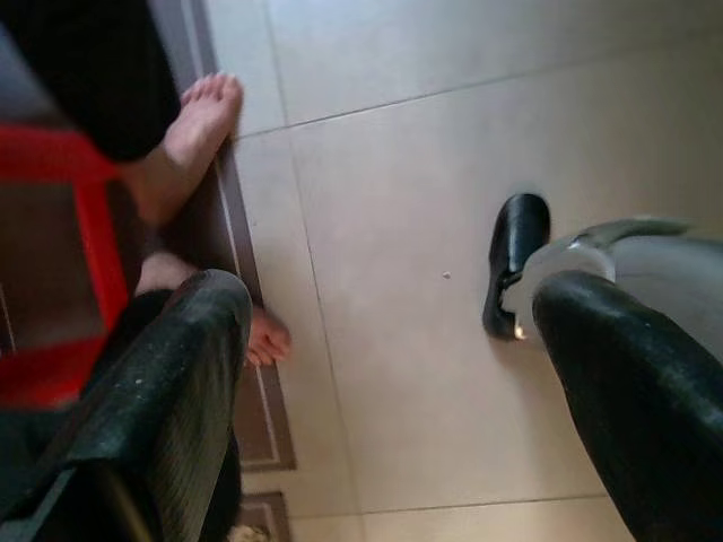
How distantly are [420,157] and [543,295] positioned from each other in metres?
0.549

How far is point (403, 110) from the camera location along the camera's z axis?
62.3cm

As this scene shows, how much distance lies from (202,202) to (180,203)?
0.114 ft

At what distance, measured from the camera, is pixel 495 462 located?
25.71 inches

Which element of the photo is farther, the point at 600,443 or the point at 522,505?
the point at 522,505

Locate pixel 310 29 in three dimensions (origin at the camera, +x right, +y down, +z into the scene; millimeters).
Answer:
(-78, -328, 633)

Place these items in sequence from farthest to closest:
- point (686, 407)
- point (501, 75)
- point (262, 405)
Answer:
1. point (262, 405)
2. point (501, 75)
3. point (686, 407)

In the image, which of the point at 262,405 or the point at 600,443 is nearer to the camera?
the point at 600,443

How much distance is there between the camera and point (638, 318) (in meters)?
0.075

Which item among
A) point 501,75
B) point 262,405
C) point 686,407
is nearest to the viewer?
point 686,407

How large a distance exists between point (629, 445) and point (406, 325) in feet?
1.911

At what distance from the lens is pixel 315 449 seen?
687 millimetres

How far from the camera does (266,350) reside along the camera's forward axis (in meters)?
0.656

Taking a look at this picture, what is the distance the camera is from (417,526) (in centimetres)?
67.9

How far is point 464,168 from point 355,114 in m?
0.168

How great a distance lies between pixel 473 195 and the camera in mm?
622

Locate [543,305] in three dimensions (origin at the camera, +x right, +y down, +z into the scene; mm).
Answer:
(39, 8, 100)

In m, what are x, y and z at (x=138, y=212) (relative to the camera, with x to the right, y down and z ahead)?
(-0.334, -0.079, 0.670)

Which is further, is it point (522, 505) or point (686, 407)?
point (522, 505)

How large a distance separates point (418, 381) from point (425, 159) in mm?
311

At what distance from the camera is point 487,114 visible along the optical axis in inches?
23.92

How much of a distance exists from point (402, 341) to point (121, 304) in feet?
1.361

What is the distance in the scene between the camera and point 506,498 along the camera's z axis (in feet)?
2.153
